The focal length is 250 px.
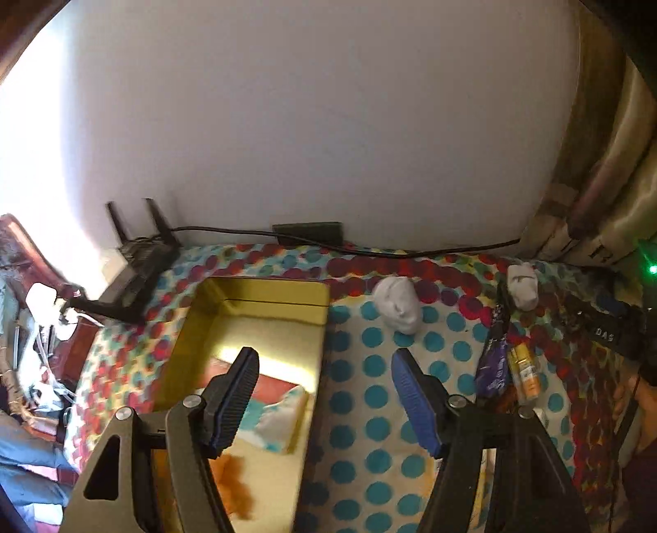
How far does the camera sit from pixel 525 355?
7.53 inches

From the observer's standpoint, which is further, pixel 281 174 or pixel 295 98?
pixel 281 174

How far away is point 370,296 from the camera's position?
0.961ft

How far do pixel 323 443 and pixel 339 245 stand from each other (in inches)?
10.09

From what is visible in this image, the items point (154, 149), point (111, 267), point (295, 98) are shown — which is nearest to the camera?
point (295, 98)

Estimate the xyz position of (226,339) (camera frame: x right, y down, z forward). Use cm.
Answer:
(-11.4, 6.7, 27.5)

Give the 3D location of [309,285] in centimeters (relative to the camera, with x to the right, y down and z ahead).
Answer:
(-1.5, 0.3, 25.1)

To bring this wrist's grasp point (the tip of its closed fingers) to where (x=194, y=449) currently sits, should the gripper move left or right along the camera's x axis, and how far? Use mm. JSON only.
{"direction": "left", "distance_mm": 35}

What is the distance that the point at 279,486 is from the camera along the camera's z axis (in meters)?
0.173

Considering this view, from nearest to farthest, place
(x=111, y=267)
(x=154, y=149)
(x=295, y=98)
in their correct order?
(x=295, y=98) → (x=154, y=149) → (x=111, y=267)

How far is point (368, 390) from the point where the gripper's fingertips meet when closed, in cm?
12.7

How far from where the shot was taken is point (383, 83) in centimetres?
18.3

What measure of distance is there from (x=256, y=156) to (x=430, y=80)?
0.703 feet

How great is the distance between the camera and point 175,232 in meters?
0.379

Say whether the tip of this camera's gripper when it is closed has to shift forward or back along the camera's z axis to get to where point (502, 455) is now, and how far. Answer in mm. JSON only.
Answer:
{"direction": "back", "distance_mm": 78}

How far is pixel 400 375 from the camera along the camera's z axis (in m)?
0.101

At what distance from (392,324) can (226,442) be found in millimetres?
206

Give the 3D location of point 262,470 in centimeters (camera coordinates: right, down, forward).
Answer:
(-5.8, 17.7, 18.3)

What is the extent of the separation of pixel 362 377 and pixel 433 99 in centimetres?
29.1

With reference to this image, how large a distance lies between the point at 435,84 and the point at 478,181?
12.8 centimetres

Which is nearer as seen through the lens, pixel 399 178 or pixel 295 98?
pixel 295 98

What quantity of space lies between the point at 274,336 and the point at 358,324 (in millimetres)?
94

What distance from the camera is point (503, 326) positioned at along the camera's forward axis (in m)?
0.210

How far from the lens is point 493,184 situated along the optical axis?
0.787 ft

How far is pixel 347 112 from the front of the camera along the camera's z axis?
0.216m

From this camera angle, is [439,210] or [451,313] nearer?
[451,313]

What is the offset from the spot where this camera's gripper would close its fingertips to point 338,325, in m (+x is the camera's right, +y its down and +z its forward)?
(0.015, 0.012, 0.144)
